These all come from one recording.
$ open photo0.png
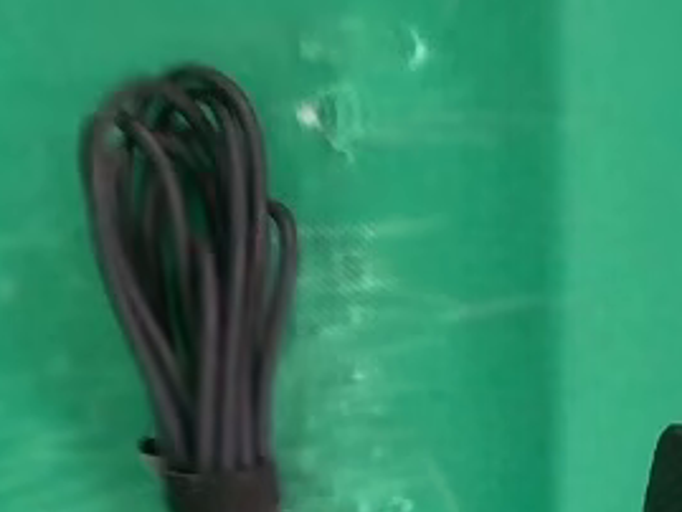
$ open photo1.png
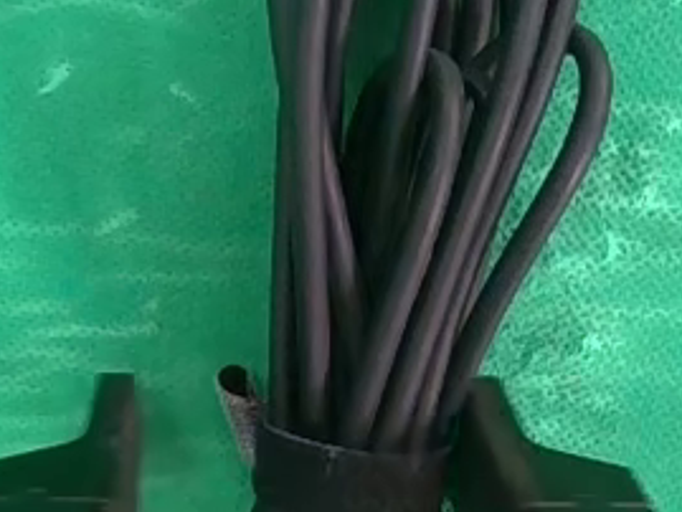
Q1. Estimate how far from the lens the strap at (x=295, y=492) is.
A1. 15.1 centimeters.

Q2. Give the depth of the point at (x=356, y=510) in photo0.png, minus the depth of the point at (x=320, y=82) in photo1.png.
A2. 12.2 centimeters.

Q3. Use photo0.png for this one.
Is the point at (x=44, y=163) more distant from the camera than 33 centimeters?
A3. No.

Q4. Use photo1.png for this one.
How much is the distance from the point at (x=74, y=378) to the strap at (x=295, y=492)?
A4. 4.3 centimeters.

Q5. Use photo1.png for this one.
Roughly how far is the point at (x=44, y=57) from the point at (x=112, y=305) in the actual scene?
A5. 3.8 centimeters.

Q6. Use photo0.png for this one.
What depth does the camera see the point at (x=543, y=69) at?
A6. 24.9 centimeters.

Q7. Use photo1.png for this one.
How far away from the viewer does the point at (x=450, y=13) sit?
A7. 14.9 centimeters.

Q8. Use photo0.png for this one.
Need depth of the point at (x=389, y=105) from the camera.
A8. 25.1 centimeters.

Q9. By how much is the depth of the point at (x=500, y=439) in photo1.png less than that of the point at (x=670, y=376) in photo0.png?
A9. 11.5 centimeters.

